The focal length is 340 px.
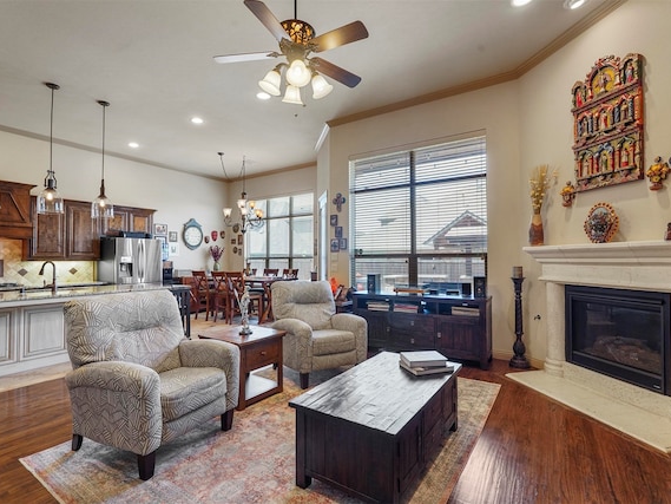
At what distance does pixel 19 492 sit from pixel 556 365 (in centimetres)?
431

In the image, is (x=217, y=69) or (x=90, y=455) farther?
(x=217, y=69)

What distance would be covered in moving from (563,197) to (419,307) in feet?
6.43

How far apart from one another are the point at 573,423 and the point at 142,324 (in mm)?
3352

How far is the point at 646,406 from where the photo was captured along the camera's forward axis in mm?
2724

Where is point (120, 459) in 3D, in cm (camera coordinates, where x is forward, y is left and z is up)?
(217, 135, -130)

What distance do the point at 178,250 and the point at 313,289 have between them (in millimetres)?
5373

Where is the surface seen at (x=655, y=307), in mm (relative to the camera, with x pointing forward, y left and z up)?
(2714, -2546, -443)

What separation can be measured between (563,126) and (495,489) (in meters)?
3.40

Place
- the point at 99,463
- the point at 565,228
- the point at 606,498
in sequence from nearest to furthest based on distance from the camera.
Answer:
the point at 606,498 < the point at 99,463 < the point at 565,228

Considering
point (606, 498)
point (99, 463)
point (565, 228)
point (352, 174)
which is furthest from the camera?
point (352, 174)

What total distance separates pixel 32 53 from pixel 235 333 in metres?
3.59

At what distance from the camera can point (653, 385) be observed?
2.69m

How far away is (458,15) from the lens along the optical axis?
309 centimetres

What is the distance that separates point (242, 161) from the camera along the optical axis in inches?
301

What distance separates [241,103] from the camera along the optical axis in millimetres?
4813

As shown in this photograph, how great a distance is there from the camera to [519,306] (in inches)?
152

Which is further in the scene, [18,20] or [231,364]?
[18,20]

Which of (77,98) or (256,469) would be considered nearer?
(256,469)

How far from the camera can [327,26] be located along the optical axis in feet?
10.6

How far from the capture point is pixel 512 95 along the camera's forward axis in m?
4.12

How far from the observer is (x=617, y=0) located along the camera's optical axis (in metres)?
2.92

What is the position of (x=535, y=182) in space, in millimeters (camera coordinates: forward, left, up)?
(3724, -2184, 756)
